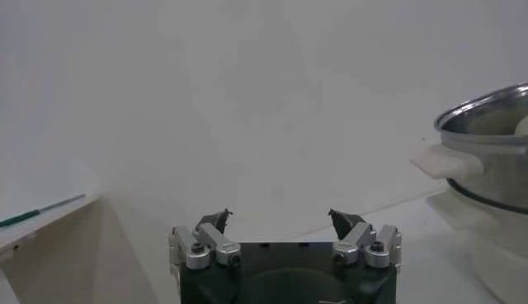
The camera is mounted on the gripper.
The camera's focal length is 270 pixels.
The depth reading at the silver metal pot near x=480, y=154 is 27.2 cm.
